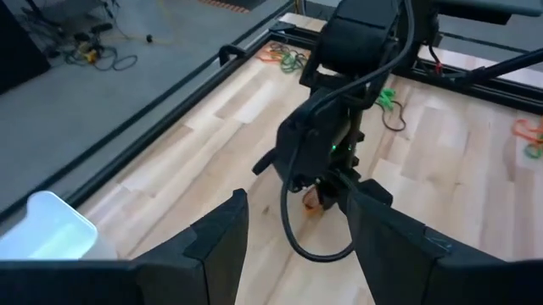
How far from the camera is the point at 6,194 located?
1487mm

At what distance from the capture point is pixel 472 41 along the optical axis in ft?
7.212

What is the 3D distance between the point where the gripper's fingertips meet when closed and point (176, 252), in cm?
5.8

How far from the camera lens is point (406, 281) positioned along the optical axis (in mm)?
66

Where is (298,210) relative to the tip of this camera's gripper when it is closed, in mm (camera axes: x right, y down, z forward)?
(30, 72, 340)

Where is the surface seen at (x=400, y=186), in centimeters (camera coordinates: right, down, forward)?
(22.0, 5.5, 47.4)

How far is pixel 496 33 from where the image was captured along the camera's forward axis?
229.3 cm

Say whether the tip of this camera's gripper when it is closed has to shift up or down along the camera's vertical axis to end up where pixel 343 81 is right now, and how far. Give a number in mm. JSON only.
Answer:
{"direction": "up", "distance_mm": 93}

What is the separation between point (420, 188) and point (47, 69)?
9.233 ft

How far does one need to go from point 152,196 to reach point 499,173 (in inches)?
24.20

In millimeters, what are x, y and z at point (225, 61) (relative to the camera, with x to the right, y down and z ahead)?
(-131, -252, 736)

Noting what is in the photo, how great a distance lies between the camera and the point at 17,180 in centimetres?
154.6

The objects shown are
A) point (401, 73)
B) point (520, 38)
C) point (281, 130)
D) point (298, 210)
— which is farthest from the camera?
point (520, 38)

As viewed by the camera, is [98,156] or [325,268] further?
[98,156]

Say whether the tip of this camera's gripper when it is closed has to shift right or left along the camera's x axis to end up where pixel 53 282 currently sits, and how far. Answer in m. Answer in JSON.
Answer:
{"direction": "left", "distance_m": 0.039}

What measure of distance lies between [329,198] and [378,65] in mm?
204

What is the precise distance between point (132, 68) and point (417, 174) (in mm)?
2310

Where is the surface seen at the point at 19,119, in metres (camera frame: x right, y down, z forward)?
(-1.737, -0.247, 1.858)

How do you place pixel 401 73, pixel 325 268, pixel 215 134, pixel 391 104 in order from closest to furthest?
pixel 325 268, pixel 215 134, pixel 391 104, pixel 401 73

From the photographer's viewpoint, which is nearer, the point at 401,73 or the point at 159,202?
the point at 159,202

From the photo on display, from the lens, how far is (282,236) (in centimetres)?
42.1

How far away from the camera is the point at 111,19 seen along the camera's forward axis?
272.5 centimetres

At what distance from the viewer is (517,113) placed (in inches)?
22.79

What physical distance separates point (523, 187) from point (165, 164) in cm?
63.7

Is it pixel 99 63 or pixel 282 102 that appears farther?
pixel 99 63

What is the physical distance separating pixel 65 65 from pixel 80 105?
0.600 m

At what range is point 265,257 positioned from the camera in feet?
1.320
